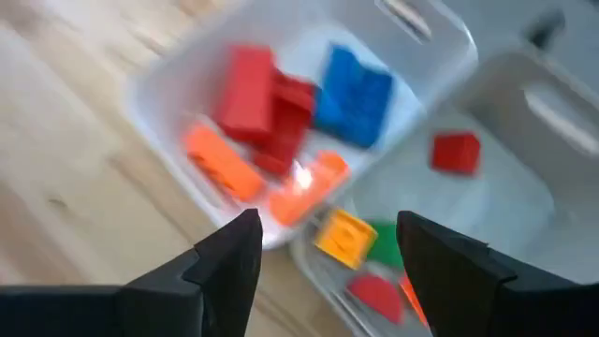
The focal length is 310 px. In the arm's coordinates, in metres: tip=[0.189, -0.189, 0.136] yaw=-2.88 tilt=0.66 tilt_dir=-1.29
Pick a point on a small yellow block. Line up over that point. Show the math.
Small yellow block: at (346, 238)
Going straight down, the gripper lands at: (319, 243)
Gap right in the picture ≈ 0.019 m
Gap up in the picture ≈ 0.003 m
Picture right, in the arm's axes = (cos(yaw), sin(yaw)) = (cos(-2.88), sin(-2.88)) = (-0.966, -0.259)
Picture up, in the arm's axes = (-sin(yaw), cos(yaw)) = (0.259, -0.966)
Move = gap right * picture right + gap up * picture up = 0.019 * (-0.966, -0.259) + 0.003 * (0.259, -0.966) = (-0.018, -0.008) m
Goal = tip + move = (0.189, -0.189) + (-0.018, -0.008) = (0.171, -0.197) m
Distance to move = sqrt((-0.018)^2 + (-0.008)^2) = 0.01970 m
Lined up before the move (within 0.02 m)? 0.01970 < 0.02, so yes
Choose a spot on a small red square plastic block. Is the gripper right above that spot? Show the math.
Small red square plastic block: at (456, 151)
Going straight down, the gripper lands at: (319, 243)
Gap right in the picture ≈ 0.112 m
Gap up in the picture ≈ 0.073 m
Picture right, in the arm's axes = (cos(yaw), sin(yaw)) = (cos(-2.88), sin(-2.88)) = (-0.966, -0.259)
Picture up, in the arm's axes = (-sin(yaw), cos(yaw)) = (0.259, -0.966)
Move = gap right * picture right + gap up * picture up = 0.112 * (-0.966, -0.259) + 0.073 * (0.259, -0.966) = (-0.089, -0.100) m
Goal = tip + move = (0.189, -0.189) + (-0.089, -0.100) = (0.100, -0.289) m
Distance to move = sqrt((-0.089)^2 + (-0.100)^2) = 0.134 m
Lined up (within 0.02 m)? 0.134 >= 0.02, so no
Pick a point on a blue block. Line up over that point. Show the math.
Blue block: at (354, 95)
Going straight down, the gripper lands at: (319, 243)
Gap right in the picture ≈ 0.027 m
Gap up in the picture ≈ 0.111 m
Picture right, in the arm's axes = (cos(yaw), sin(yaw)) = (cos(-2.88), sin(-2.88)) = (-0.966, -0.259)
Picture up, in the arm's axes = (-sin(yaw), cos(yaw)) = (0.259, -0.966)
Move = gap right * picture right + gap up * picture up = 0.027 * (-0.966, -0.259) + 0.111 * (0.259, -0.966) = (0.003, -0.114) m
Goal = tip + move = (0.189, -0.189) + (0.003, -0.114) = (0.192, -0.303) m
Distance to move = sqrt(0.003^2 + (-0.114)^2) = 0.114 m
Lined up before the move (within 0.02 m)? 0.114 >= 0.02, so no
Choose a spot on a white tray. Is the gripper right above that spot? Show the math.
White tray: at (296, 26)
Going straight down, the gripper lands at: (319, 243)
Gap right in the picture ≈ -0.019 m
Gap up in the picture ≈ 0.180 m
Picture right, in the arm's axes = (cos(yaw), sin(yaw)) = (cos(-2.88), sin(-2.88)) = (-0.966, -0.259)
Picture up, in the arm's axes = (-sin(yaw), cos(yaw)) = (0.259, -0.966)
Move = gap right * picture right + gap up * picture up = -0.019 * (-0.966, -0.259) + 0.180 * (0.259, -0.966) = (0.065, -0.169) m
Goal = tip + move = (0.189, -0.189) + (0.065, -0.169) = (0.254, -0.358) m
Distance to move = sqrt(0.065^2 + (-0.169)^2) = 0.181 m
Lined up (within 0.02 m)? 0.181 >= 0.02, so no
